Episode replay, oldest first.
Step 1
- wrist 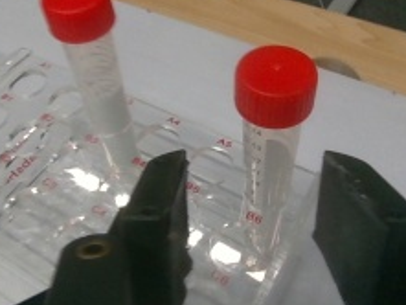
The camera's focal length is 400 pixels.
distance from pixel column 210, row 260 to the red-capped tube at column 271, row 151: 4cm
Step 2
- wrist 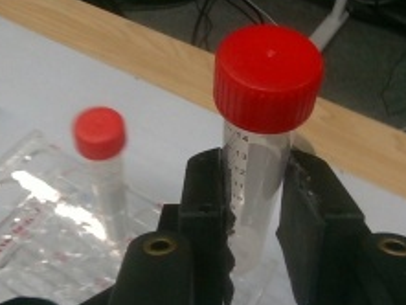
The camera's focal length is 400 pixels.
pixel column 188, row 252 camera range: 7cm
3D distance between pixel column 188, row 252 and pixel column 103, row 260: 13cm
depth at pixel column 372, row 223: 29cm
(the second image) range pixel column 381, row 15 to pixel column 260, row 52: 187cm
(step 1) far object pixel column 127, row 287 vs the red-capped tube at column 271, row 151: the red-capped tube at column 271, row 151
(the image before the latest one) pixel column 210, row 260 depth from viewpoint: 13cm
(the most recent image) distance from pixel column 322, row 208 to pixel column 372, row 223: 24cm
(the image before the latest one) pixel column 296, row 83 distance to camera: 10cm
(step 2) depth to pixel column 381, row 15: 168cm
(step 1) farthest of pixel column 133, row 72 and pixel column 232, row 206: pixel column 133, row 72
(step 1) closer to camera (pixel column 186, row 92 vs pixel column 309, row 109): pixel column 309, row 109
